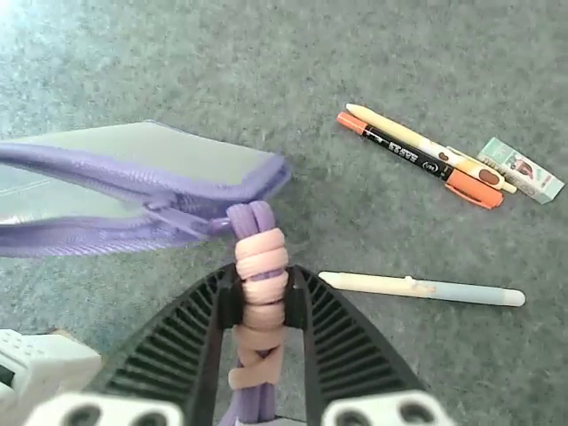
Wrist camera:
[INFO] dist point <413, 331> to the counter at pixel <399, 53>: 23 cm
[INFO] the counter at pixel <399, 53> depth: 34 cm
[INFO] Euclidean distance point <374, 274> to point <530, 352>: 11 cm
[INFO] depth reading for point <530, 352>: 27 cm
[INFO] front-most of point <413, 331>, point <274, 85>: point <413, 331>
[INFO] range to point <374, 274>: 30 cm
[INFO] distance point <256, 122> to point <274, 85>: 4 cm
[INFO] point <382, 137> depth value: 32 cm
